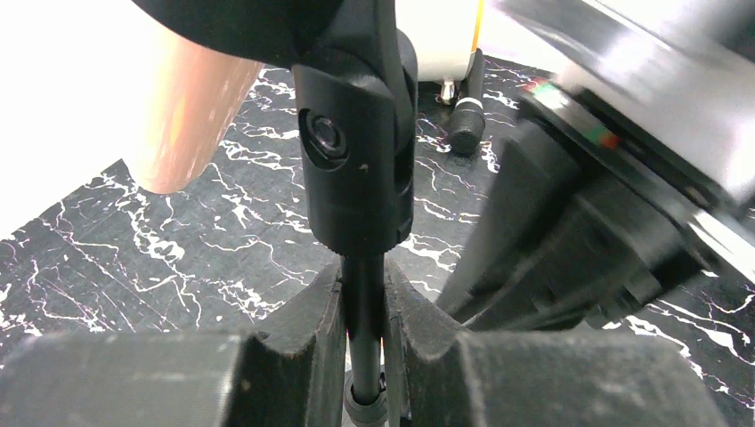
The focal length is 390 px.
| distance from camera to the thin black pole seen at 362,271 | 0.099 meters. |
